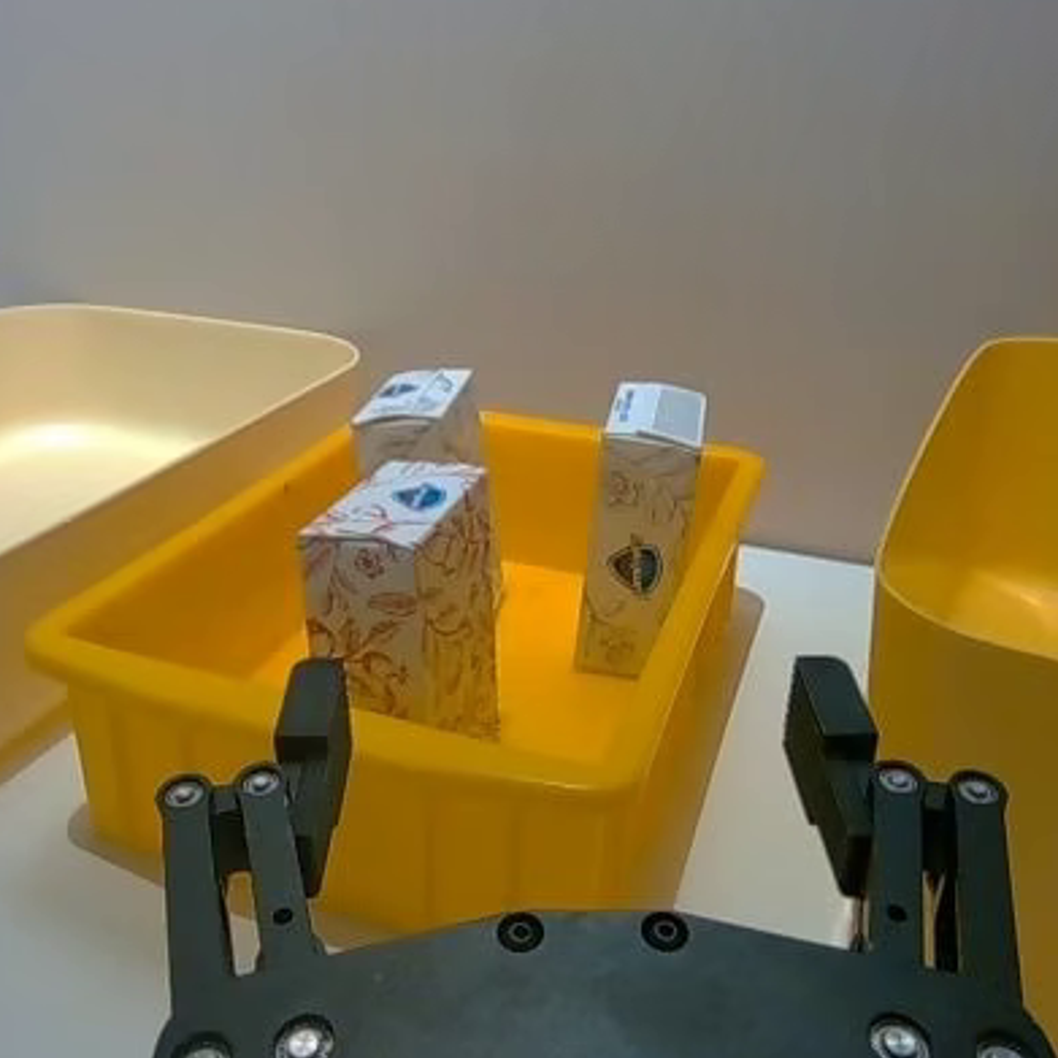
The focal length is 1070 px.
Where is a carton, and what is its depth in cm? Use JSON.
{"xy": [653, 437], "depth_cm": 36.9}
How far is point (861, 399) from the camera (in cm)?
49.1
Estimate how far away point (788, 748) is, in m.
0.168
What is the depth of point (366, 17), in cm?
51.1
